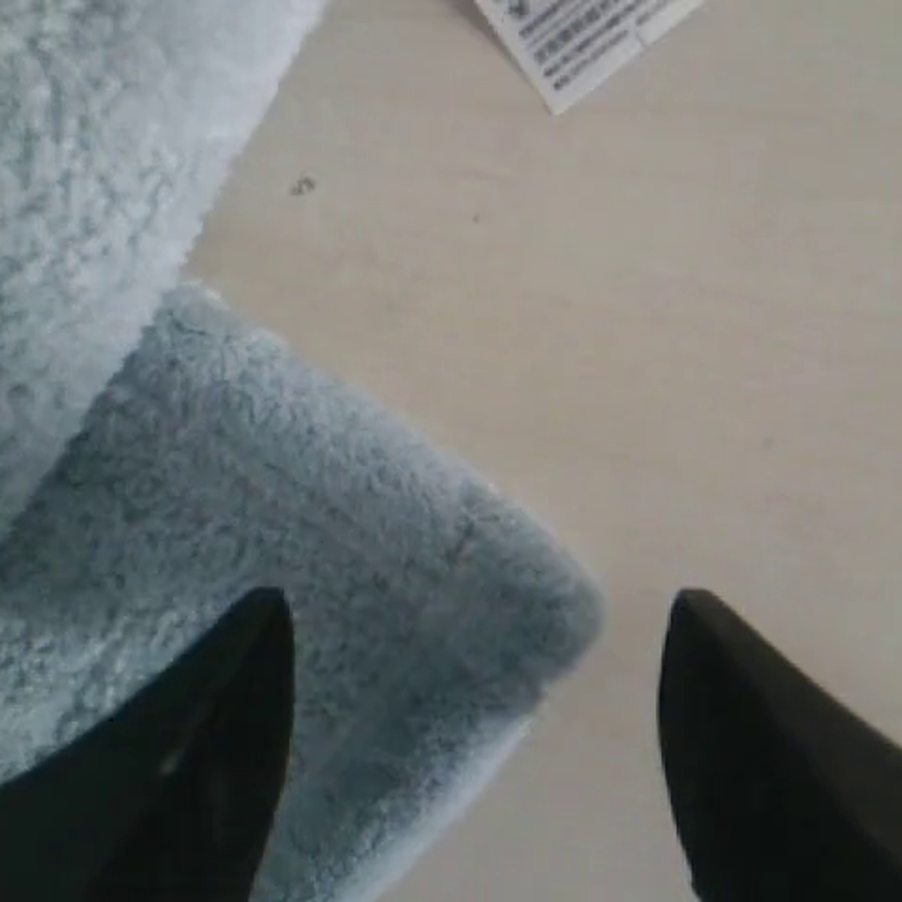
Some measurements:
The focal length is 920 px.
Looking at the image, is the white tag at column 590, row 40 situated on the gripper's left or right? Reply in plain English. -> Confirmed: right.
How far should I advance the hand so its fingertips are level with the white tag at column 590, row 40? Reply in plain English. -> 3.0 cm ahead.
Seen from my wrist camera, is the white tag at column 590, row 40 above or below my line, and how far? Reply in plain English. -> Shift 7.5 cm up to line up.
